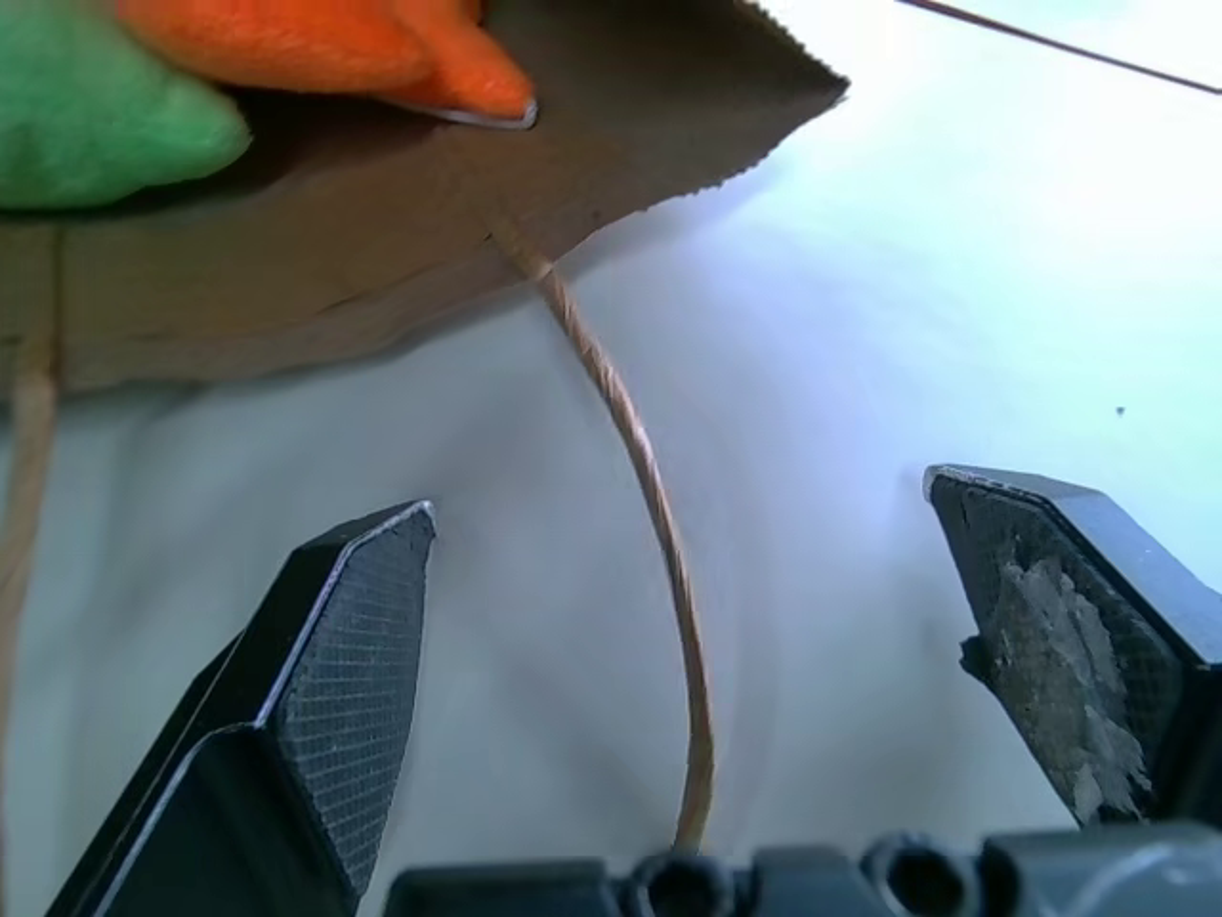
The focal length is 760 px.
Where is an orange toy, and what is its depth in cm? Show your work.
Pixel: (308, 46)
Edge pixels: (151, 45), (421, 45)
Size in pixels = 421 - 151 = 270 px
Real size ≈ 4.3 cm
Depth = focal length · real size / size in pixels = 760 · 4.3 / 270 = 12.1 cm
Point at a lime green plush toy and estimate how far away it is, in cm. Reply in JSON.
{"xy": [100, 123], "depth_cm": 12.2}
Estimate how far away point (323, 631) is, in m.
0.070
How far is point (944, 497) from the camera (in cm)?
9.7
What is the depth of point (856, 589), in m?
0.108
